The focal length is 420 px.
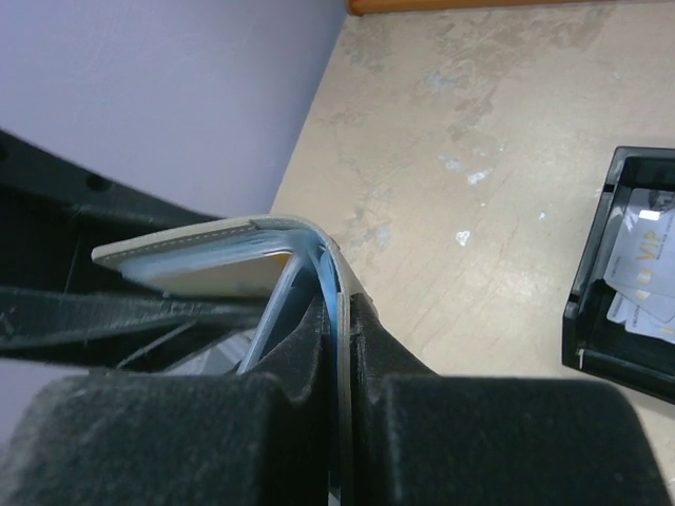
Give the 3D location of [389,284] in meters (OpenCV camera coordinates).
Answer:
(0.056, 0.032, 0.516)

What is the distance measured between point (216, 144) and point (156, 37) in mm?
155

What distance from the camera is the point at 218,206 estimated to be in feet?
2.134

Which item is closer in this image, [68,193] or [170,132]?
[68,193]

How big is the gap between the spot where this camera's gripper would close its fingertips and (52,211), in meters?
0.115

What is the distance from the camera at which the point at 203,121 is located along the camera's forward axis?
0.586m

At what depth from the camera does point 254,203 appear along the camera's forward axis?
0.693 metres

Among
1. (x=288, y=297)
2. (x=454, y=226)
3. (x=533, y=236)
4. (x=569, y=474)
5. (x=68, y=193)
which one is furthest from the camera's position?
(x=454, y=226)

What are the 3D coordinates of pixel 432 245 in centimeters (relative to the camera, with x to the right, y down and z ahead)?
(10.4, -1.6, 49.0)

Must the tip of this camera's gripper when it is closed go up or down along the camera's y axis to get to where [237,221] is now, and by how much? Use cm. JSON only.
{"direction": "up", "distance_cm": 2.7}

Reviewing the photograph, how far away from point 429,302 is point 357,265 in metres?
0.118

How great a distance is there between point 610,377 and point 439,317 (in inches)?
6.96

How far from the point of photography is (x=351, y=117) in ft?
2.008

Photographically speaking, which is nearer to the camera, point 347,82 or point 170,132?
point 170,132

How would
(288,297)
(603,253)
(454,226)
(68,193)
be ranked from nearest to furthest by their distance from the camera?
(288,297) → (68,193) → (603,253) → (454,226)

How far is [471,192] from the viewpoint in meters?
0.471

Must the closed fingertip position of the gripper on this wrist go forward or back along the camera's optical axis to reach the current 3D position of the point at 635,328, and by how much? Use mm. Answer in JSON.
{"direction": "forward", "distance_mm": 185}

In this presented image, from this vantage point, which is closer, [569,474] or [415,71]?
[569,474]

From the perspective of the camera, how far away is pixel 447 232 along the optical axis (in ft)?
1.577

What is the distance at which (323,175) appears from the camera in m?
0.627

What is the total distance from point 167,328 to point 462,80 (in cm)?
46.9

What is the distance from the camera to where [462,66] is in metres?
0.510

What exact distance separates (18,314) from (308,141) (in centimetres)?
56.4

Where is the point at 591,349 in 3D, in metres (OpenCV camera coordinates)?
(0.202, 0.074, 0.335)

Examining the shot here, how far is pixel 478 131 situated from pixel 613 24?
159 mm

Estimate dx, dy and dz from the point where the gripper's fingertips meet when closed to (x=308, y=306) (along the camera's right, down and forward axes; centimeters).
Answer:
(-1.1, 0.0, -1.4)

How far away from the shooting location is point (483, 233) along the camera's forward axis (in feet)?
1.488
